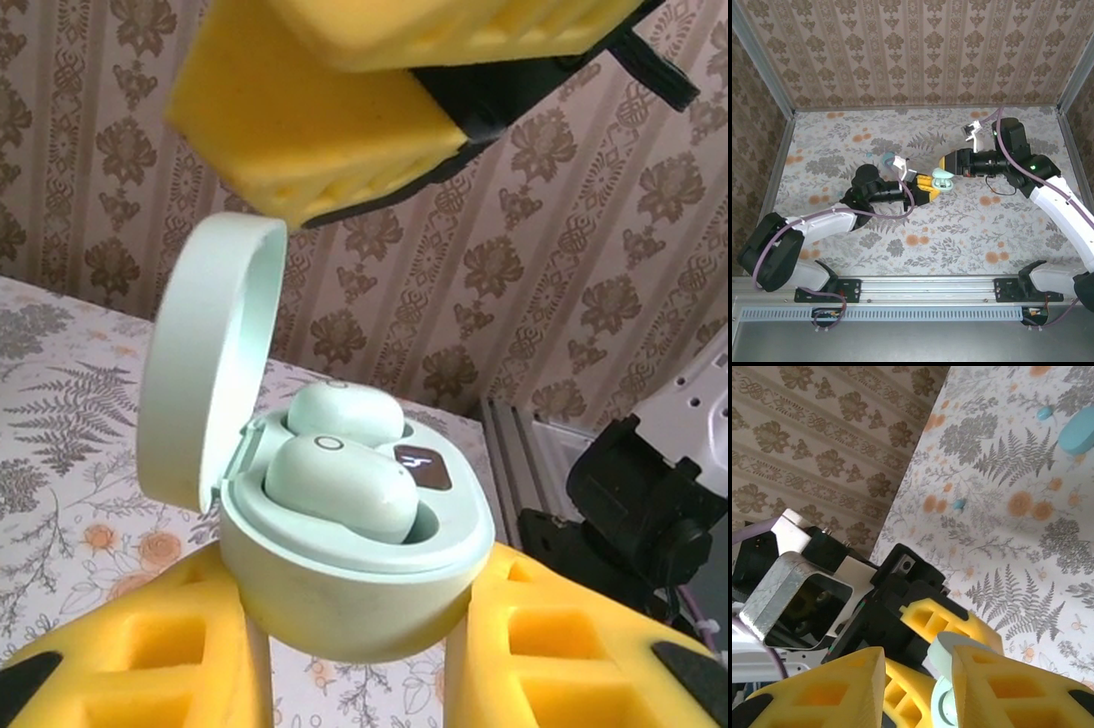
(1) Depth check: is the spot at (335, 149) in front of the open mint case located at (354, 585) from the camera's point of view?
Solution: nope
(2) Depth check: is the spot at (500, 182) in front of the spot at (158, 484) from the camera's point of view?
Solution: nope
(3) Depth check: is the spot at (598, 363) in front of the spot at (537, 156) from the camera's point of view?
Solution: nope
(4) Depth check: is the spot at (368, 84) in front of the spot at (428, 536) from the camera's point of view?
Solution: nope
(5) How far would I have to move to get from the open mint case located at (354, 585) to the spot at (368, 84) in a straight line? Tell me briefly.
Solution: 8.4 cm
